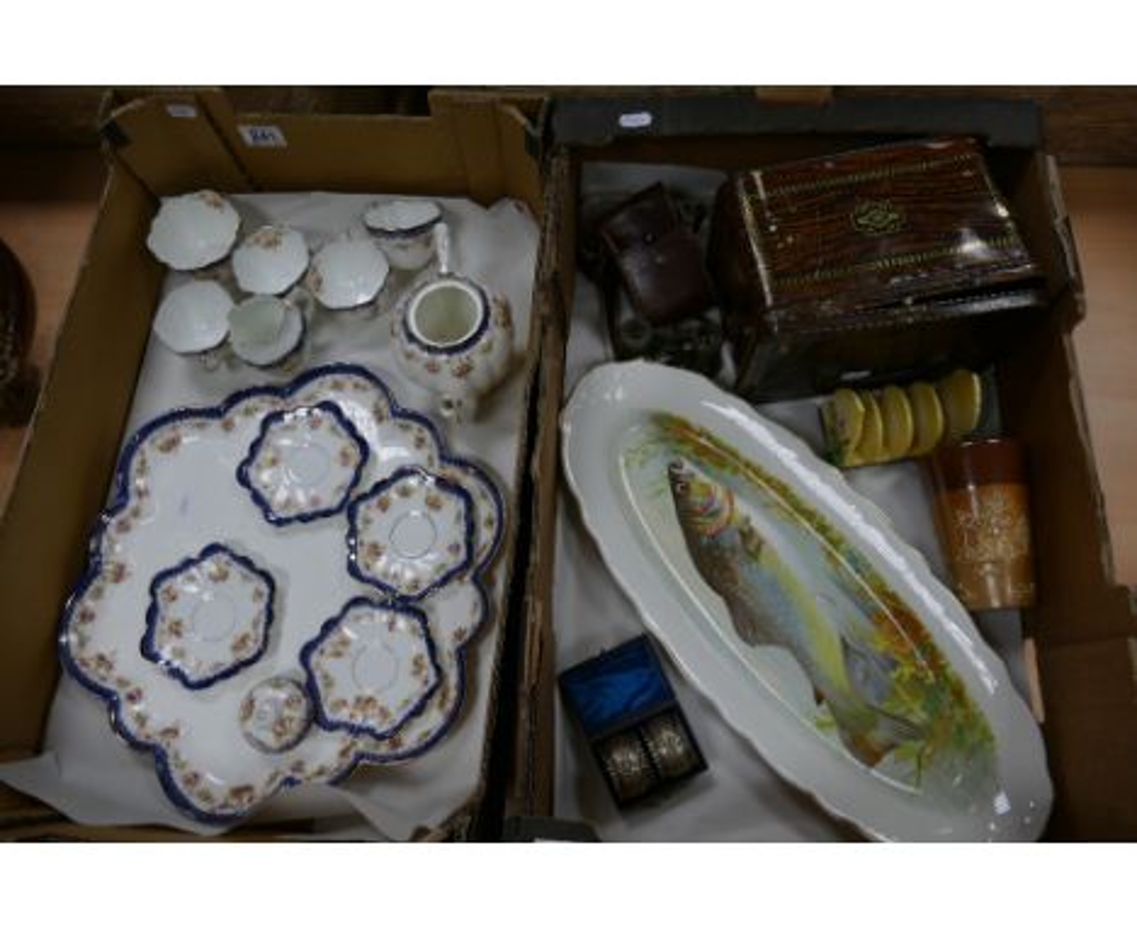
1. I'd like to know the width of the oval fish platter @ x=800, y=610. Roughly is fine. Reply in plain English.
It measures about 22 cm.
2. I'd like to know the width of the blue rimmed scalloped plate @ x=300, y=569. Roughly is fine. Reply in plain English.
Something like 41 cm.
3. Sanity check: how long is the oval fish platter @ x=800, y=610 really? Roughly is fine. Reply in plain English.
It's 58 cm long.
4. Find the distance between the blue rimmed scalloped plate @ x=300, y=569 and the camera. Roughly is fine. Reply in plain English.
Roughly 121 cm from the viewpoint.
